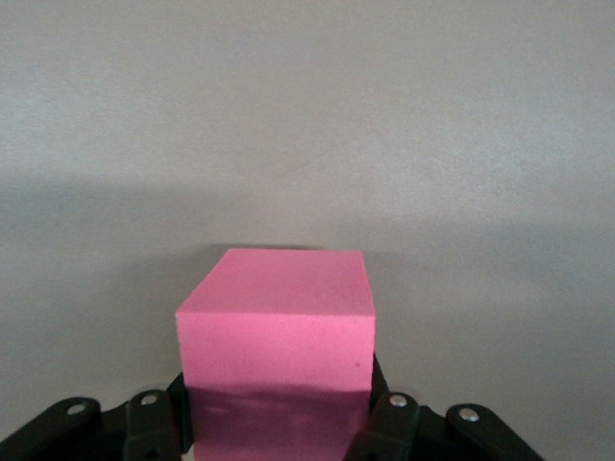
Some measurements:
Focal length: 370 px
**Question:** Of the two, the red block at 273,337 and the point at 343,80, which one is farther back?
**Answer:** the point at 343,80

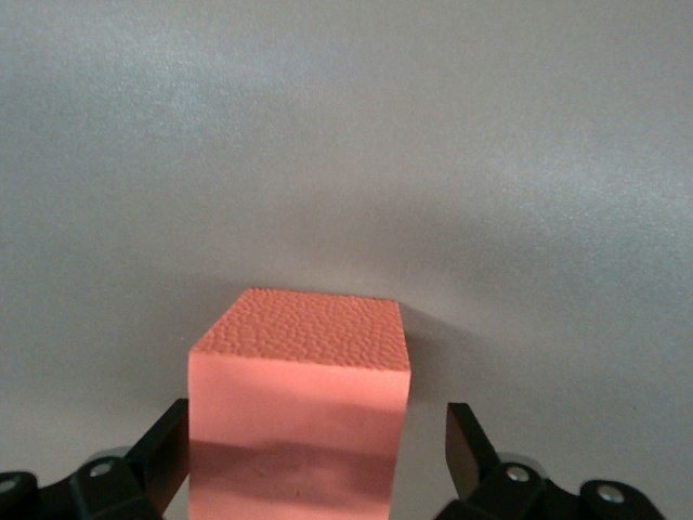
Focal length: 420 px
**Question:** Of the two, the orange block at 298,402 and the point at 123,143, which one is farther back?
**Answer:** the point at 123,143

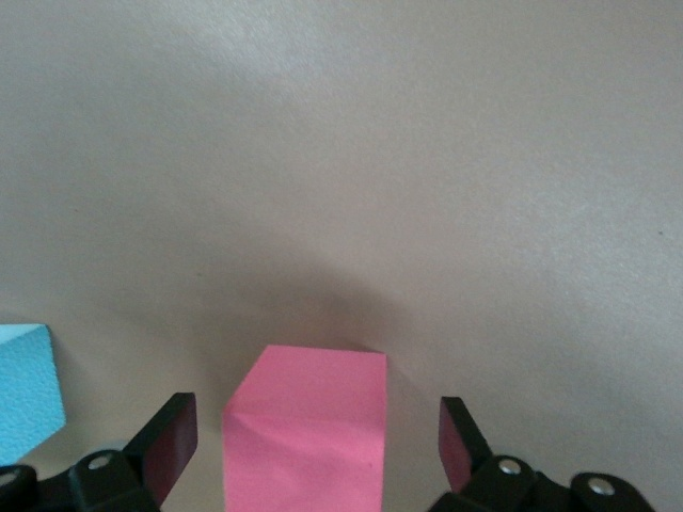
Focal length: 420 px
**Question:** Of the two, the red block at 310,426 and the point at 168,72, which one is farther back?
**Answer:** the point at 168,72

